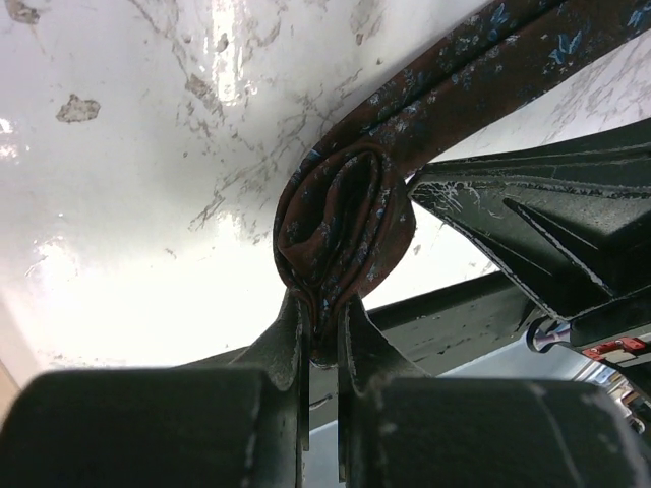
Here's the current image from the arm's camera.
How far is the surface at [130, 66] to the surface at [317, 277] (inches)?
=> 3.3
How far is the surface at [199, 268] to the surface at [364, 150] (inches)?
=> 3.4
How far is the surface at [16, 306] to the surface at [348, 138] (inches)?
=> 5.3
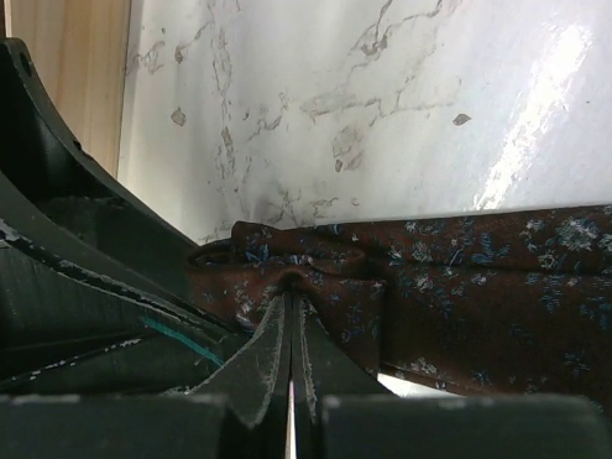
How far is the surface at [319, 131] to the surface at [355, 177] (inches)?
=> 0.8
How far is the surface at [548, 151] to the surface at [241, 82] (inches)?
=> 4.3
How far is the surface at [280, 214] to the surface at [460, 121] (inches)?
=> 3.0
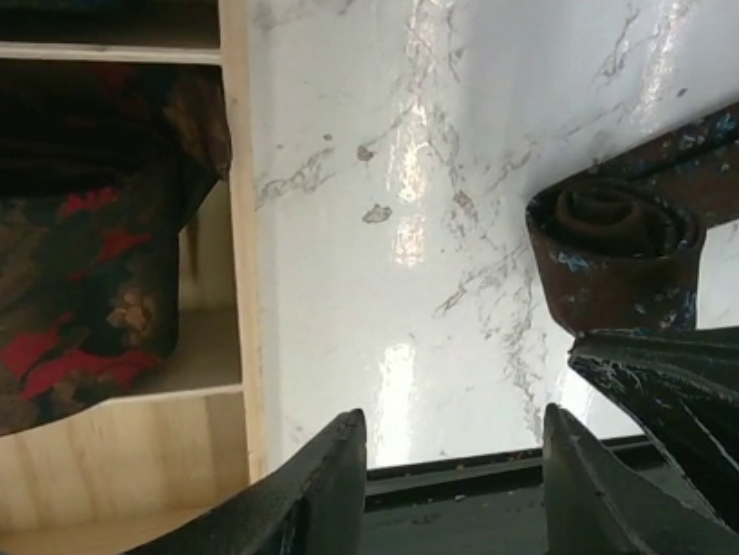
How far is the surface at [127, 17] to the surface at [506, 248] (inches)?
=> 6.4
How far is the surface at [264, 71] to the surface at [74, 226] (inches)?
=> 3.4
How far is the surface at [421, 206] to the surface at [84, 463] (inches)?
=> 6.9
